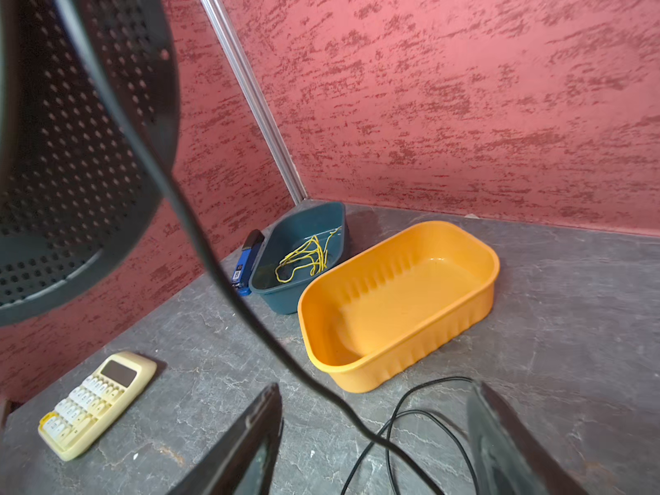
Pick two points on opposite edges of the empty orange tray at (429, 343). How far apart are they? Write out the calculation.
True span ≈ 16.6 cm
Edges: (367, 249), (432, 352)
Apparent span = √((432 − 367)² + (352 − 249)²) = 122 px
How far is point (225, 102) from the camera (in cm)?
72.2
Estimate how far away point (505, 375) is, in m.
0.29
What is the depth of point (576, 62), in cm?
33.2
